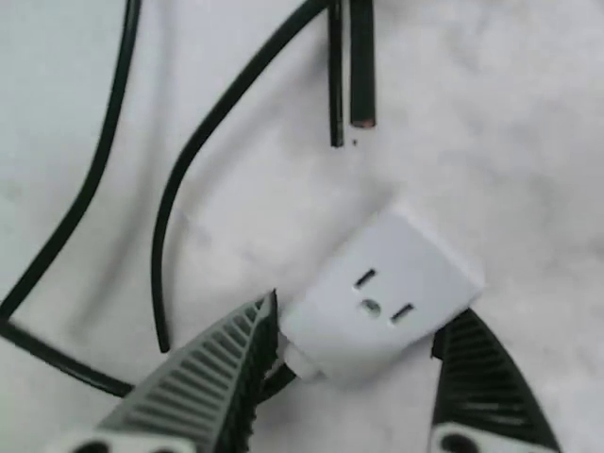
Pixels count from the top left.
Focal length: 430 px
> how far away is the spot at column 496, row 311 from the spot at column 556, row 117
Measure in inches.
approx. 2.0 inches
> Camera distance of the white outlet socket near column 388, row 283 (inches)?
approx. 4.2 inches
> How far is the spot at column 528, row 226 from the white outlet socket near column 388, row 283 (inches)?
approx. 1.5 inches
> So how far is the spot at column 246, row 336 from the spot at column 51, row 74 (inches)?
approx. 3.3 inches
